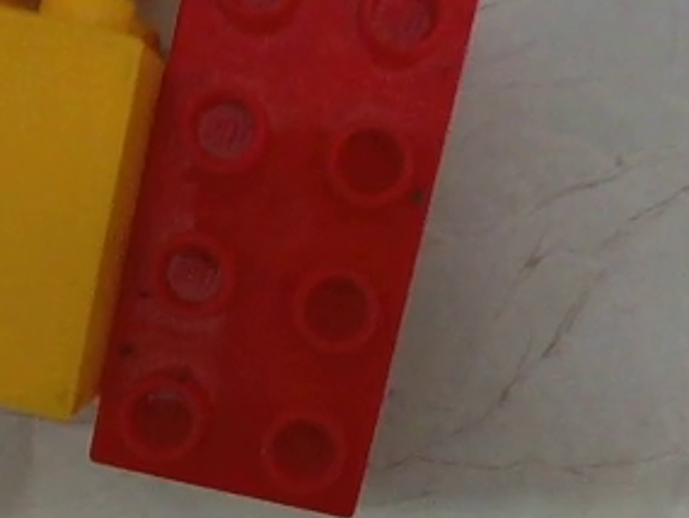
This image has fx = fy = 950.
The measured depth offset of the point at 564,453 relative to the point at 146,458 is 2.3cm.
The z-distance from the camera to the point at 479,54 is 12.5cm.
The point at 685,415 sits 12.7cm from the camera.
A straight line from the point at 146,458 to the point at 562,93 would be 7.0cm long.
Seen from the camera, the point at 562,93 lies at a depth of 12.6cm.
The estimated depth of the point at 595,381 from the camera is 12.7cm.
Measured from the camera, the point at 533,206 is 12.6cm away.
